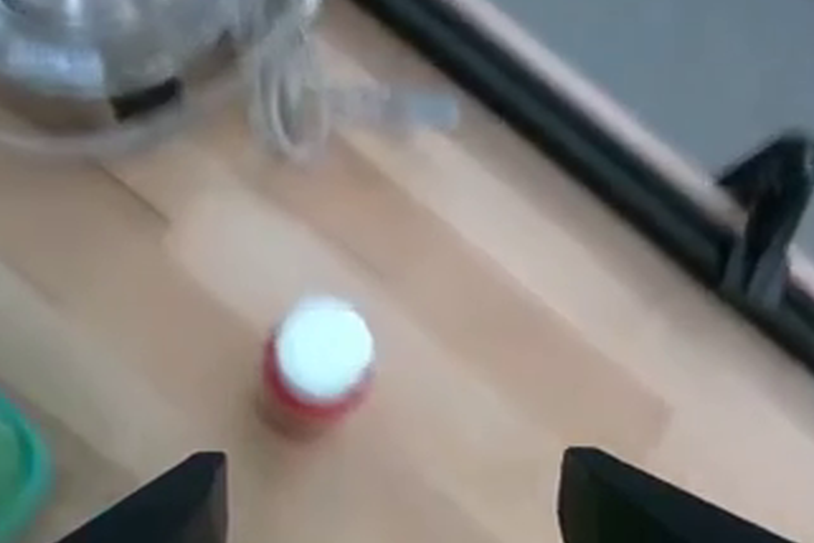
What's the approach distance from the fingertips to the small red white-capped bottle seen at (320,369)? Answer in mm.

115 millimeters

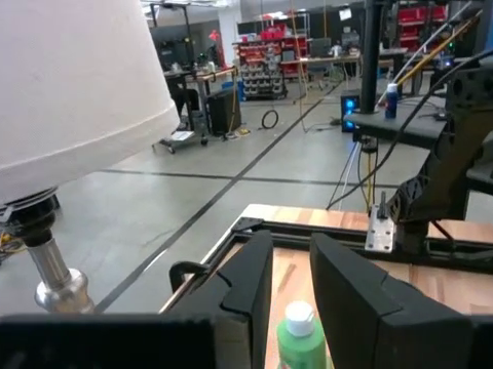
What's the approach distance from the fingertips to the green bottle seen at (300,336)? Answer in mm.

161 millimeters

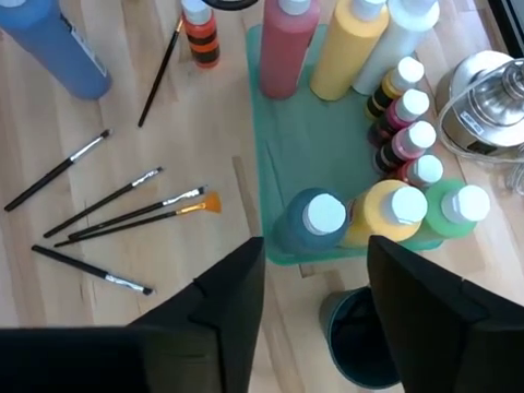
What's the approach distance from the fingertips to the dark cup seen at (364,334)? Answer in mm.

197 millimeters

